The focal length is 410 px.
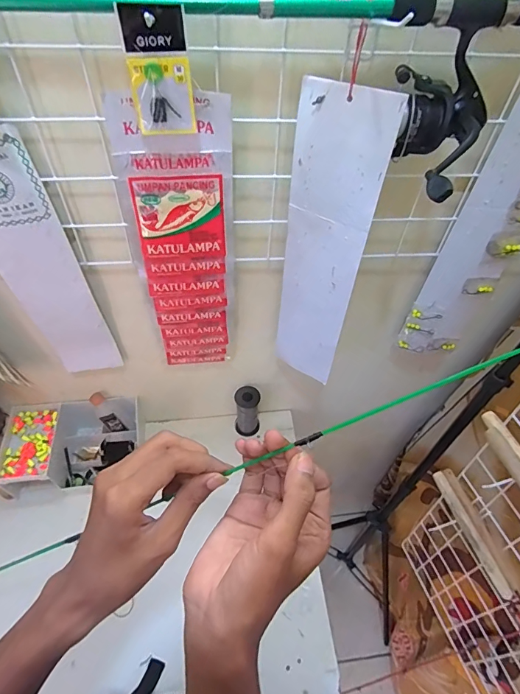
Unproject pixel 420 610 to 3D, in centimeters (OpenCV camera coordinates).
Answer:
(40.2, 66.1, 103.4)

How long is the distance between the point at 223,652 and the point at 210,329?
0.44 meters

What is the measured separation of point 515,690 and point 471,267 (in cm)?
68.8

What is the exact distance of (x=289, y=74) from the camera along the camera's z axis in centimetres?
40.1

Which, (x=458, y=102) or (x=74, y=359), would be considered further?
(x=74, y=359)

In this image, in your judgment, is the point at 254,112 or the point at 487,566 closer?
the point at 254,112

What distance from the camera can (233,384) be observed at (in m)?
0.78

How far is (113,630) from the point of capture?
0.64m

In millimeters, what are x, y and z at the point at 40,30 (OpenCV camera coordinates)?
(-184, -265, 345)

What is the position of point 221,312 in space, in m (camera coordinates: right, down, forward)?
(-0.056, -0.051, 0.599)

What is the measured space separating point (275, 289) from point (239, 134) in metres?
0.24

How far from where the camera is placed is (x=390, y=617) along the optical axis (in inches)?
45.55

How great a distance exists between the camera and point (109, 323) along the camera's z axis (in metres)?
0.61

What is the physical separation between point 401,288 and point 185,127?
41.0 cm

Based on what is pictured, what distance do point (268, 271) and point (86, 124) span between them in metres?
0.28

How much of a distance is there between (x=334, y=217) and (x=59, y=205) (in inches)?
12.35

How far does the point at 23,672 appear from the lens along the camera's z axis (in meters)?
0.27

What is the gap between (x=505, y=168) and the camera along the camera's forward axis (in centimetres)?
46.0

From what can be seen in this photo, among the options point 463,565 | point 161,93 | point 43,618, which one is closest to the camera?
point 43,618

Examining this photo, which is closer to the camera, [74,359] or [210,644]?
[210,644]

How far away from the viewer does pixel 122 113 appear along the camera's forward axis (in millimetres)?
385

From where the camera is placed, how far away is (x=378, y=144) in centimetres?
39.6

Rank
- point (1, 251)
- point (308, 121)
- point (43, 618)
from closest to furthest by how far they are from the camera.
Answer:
point (43, 618) < point (308, 121) < point (1, 251)
